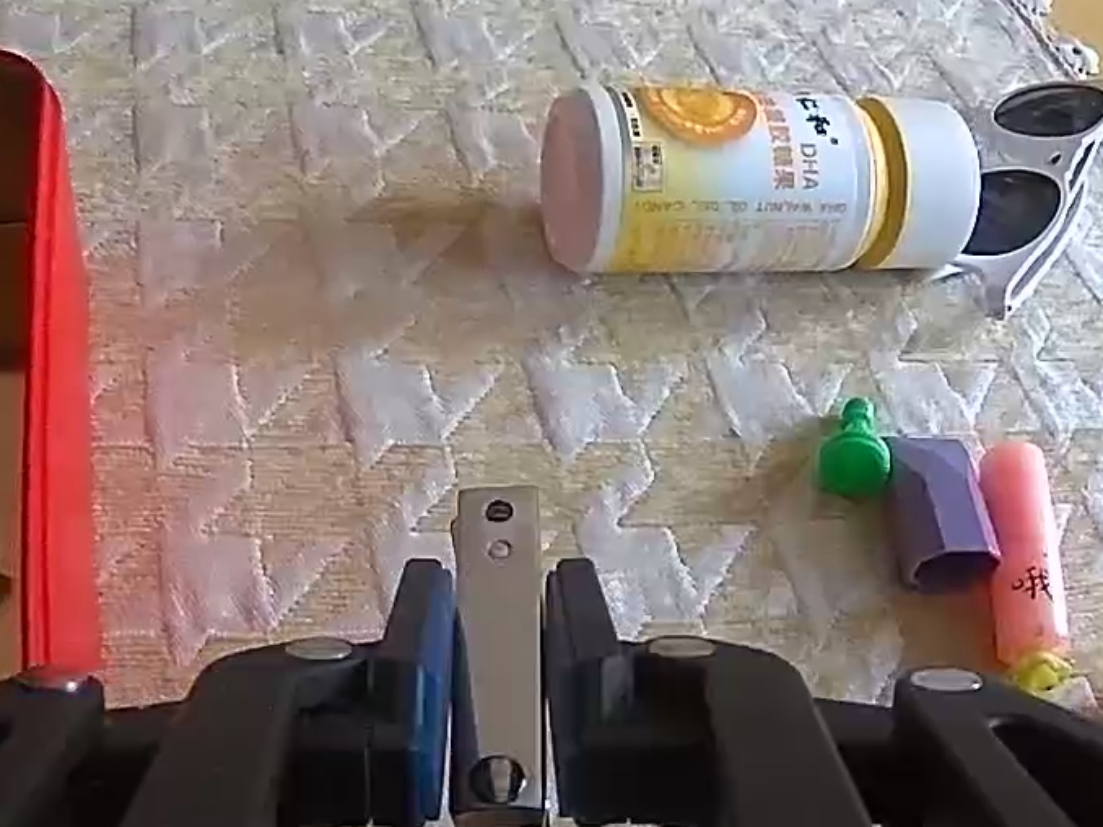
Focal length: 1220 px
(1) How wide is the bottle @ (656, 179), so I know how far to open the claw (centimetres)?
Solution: Just about 4.2 cm.
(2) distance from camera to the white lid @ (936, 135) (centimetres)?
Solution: Around 29.0 cm.
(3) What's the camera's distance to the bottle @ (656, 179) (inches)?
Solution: Its depth is about 10.7 in.
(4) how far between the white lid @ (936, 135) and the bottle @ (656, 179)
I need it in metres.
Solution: I get 0.077 m.
